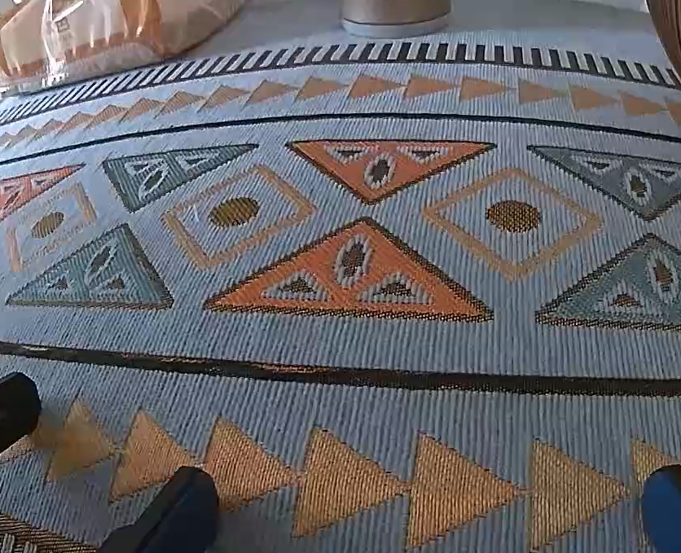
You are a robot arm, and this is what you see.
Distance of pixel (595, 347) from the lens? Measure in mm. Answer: 123 mm.
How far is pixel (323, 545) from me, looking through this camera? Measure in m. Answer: 0.101 m.
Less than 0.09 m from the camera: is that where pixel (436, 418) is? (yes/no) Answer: No.
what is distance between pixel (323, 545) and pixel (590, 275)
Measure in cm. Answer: 10.9 cm.
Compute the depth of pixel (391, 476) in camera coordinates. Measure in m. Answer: 0.110 m.
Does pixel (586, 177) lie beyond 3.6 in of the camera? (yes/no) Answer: Yes.
